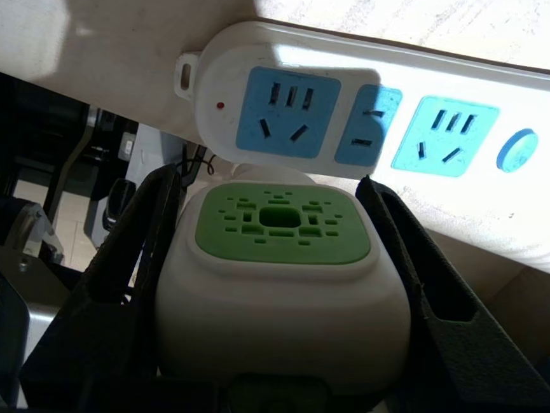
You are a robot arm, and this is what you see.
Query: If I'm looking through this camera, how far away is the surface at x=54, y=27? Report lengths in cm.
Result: 16.3 cm
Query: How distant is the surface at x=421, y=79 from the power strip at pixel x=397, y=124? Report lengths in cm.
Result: 1.9 cm
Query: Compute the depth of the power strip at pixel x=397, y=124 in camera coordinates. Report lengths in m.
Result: 0.171 m
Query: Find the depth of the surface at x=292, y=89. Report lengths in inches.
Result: 6.2 in
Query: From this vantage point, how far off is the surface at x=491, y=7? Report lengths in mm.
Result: 179 mm
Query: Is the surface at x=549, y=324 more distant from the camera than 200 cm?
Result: no
